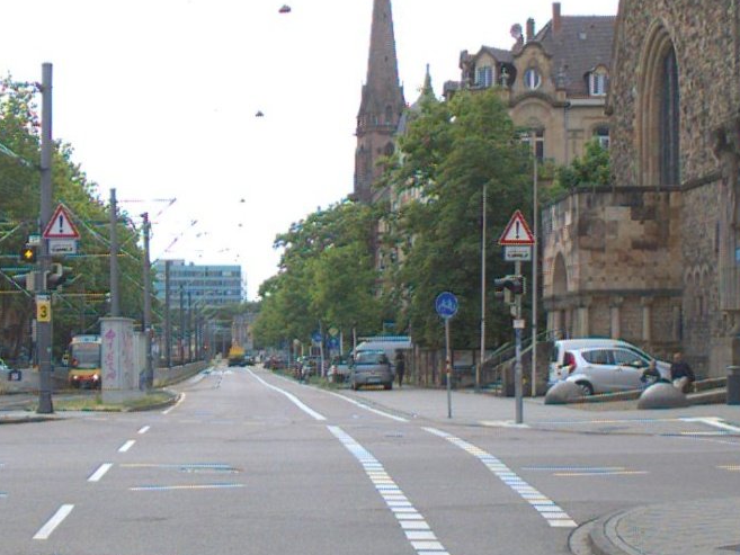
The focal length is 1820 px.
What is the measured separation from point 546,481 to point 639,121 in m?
50.1

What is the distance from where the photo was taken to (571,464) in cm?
2448

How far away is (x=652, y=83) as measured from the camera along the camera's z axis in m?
69.9

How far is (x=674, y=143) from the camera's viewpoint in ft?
221

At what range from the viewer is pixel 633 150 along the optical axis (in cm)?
7099

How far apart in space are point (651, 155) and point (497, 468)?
47780 millimetres

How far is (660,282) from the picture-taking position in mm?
63498

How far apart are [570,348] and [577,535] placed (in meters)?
39.7

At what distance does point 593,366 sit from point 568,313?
1345cm

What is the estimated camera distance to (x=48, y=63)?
134ft

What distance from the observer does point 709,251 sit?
6004 cm

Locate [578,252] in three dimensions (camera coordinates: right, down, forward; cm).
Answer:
(715, -80, 6334)

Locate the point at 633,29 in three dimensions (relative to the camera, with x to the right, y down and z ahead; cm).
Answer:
(1004, -900, 7066)

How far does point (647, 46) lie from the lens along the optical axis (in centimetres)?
6932

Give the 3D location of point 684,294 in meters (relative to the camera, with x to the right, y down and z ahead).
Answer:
(10.80, 0.57, 63.43)

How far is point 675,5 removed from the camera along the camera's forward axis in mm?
64169
